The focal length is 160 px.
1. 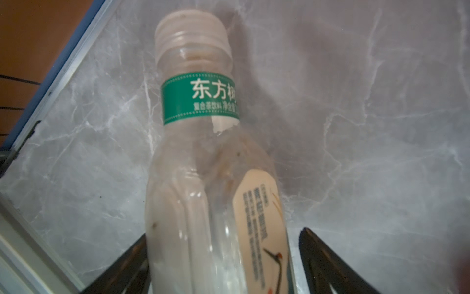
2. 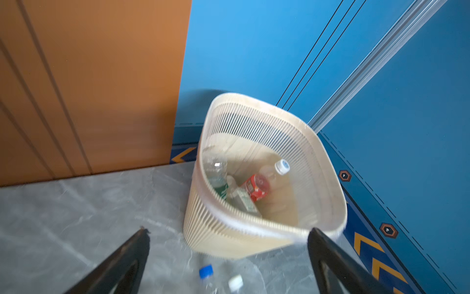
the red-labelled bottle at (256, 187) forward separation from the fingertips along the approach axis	10.1 in
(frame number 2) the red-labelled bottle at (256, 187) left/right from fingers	2.8 in right
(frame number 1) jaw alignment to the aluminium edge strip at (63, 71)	5.1 in left, 3.1 in up
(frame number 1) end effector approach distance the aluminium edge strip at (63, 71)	3.2 in
